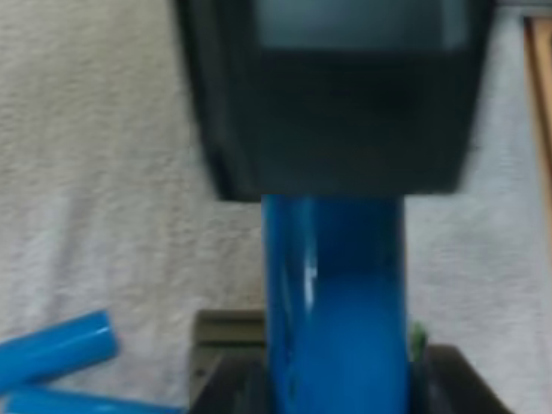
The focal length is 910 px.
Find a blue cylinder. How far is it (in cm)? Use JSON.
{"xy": [334, 331], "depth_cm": 9.5}
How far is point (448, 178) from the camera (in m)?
0.083
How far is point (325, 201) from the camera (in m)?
0.094
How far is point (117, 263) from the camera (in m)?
0.383
